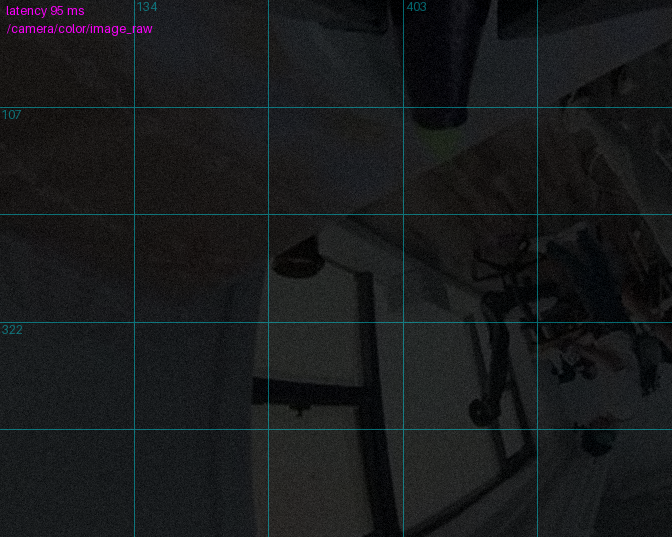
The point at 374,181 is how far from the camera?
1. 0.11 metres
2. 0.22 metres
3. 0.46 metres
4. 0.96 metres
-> 2. 0.22 metres
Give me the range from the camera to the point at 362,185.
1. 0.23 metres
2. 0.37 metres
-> 1. 0.23 metres
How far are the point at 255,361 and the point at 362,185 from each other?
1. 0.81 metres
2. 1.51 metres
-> 2. 1.51 metres
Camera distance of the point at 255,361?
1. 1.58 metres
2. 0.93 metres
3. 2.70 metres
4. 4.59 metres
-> 1. 1.58 metres
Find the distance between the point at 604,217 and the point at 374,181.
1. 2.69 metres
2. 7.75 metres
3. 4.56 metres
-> 1. 2.69 metres
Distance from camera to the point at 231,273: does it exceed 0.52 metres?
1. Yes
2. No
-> 2. No
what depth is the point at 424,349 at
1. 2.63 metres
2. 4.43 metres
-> 1. 2.63 metres
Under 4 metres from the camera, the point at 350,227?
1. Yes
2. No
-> 1. Yes
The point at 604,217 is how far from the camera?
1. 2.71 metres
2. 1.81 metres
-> 2. 1.81 metres
